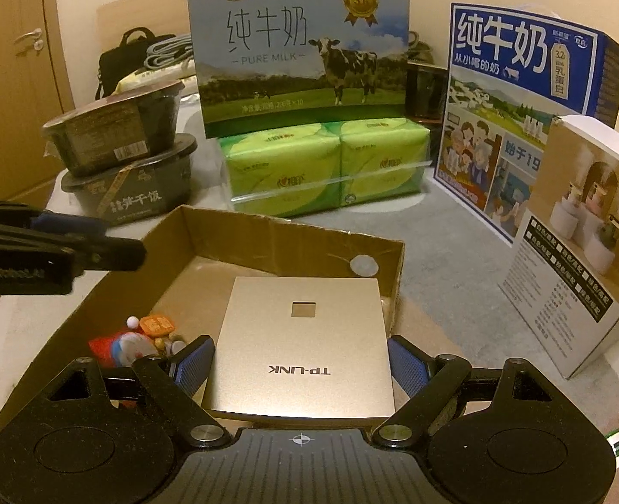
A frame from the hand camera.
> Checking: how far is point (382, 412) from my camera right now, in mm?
109 millimeters.
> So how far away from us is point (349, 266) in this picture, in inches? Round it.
11 inches.
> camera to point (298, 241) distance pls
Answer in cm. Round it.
27 centimeters.
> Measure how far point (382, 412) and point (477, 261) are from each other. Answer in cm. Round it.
27 centimeters.
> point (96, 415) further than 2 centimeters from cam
Yes.
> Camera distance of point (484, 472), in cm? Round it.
4 centimeters.
